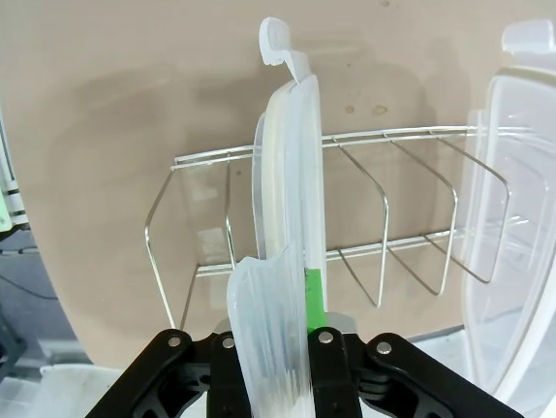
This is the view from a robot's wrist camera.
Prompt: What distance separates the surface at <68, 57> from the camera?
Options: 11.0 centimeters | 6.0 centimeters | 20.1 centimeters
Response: 20.1 centimeters

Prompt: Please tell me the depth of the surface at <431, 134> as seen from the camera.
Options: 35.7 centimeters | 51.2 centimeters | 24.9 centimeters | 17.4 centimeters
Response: 24.9 centimeters

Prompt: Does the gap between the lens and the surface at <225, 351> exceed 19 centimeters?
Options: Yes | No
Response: No

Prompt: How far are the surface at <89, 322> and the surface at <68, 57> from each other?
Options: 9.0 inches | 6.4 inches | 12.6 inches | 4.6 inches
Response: 9.0 inches

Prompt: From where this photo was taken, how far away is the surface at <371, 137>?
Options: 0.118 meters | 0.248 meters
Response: 0.248 meters

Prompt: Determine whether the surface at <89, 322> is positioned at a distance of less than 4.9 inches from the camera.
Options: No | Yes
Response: No

